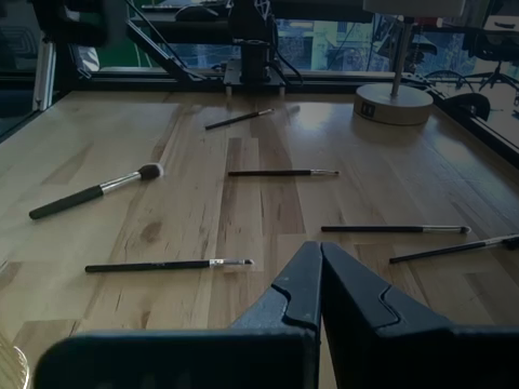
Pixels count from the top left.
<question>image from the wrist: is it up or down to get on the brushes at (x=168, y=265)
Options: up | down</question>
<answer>down</answer>
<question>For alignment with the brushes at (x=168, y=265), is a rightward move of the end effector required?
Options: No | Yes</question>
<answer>No</answer>
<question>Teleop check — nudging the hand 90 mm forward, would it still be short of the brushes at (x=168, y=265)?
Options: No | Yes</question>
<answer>Yes</answer>
